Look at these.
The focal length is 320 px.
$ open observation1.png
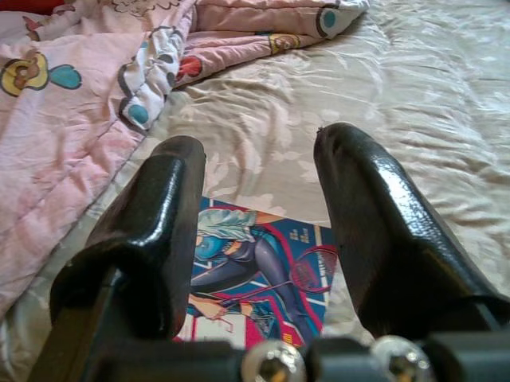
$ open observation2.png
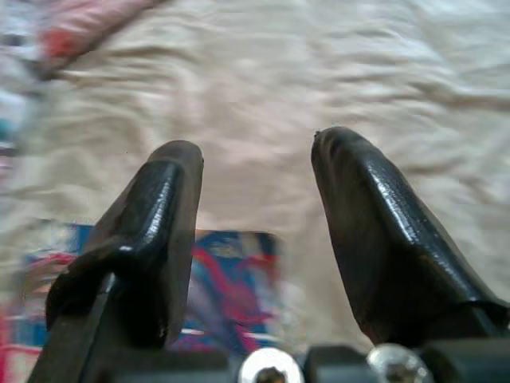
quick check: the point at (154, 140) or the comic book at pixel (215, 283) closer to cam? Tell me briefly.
It's the comic book at pixel (215, 283).
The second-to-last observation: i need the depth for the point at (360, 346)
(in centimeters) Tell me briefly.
I'd estimate 5.2 cm.
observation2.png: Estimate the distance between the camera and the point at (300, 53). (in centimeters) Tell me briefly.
Somewhere near 38.6 cm.
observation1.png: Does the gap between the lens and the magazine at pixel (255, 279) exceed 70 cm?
No.
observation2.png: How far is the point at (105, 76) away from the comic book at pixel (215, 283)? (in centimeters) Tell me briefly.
Estimated: 29.5 cm.
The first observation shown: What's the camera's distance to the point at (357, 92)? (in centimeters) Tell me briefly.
Somewhere near 52.2 cm.
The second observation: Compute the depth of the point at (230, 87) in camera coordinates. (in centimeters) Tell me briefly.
Roughly 36.4 cm.
